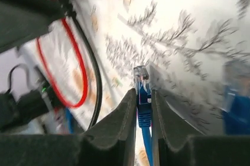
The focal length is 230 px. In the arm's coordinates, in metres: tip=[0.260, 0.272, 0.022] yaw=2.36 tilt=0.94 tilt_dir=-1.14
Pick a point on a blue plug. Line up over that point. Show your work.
Blue plug: at (142, 82)
Going straight down, the gripper lands at: (157, 89)
Offset right in the image ≈ 0.001 m
Offset up in the image ≈ 0.012 m
Image right, in the arm's axes = (cos(yaw), sin(yaw)) = (cos(2.36), sin(2.36)) = (-0.710, 0.704)
Image up, in the arm's axes = (-sin(yaw), cos(yaw)) = (-0.704, -0.710)
Move = offset right * image right + offset up * image up = 0.001 * (-0.710, 0.704) + 0.012 * (-0.704, -0.710) = (-0.009, -0.008) m
Goal = tip + move = (0.260, 0.272) + (-0.009, -0.008) = (0.251, 0.264) m
Length of the move = sqrt((-0.009)^2 + (-0.008)^2) = 0.012 m
Lined up before moving (within 0.02 m)? 0.012 < 0.02, so yes
